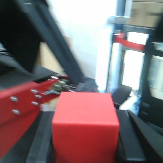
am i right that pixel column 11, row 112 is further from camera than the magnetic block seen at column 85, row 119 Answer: yes
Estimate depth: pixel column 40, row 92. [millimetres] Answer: Roughly 693 mm from the viewpoint.
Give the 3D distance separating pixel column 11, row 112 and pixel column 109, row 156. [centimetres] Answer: It's about 60.7 cm.
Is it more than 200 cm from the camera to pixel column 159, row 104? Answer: no
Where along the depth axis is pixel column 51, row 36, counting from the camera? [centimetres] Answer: 64.6 cm from the camera.
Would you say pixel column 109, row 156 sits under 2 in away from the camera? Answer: no
